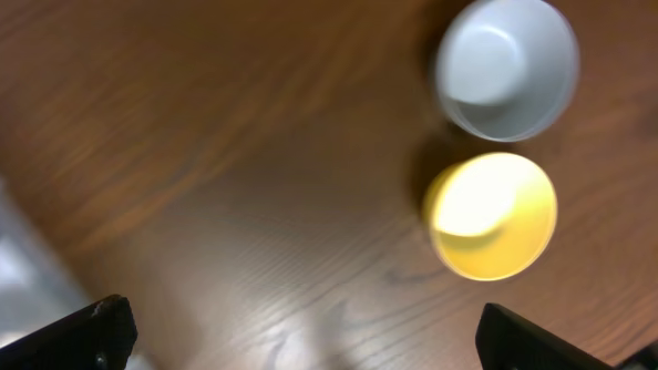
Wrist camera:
**Would you say the white bowl @ x=509, y=53 is less than 800 mm from the gripper's fingertips?**
Yes

**Should the TCP slide left or right to align with the yellow bowl @ x=489, y=249?**
right

**What forward distance along the approach axis separates the fingertips from the yellow bowl @ x=489, y=249 in millimeters?**
242

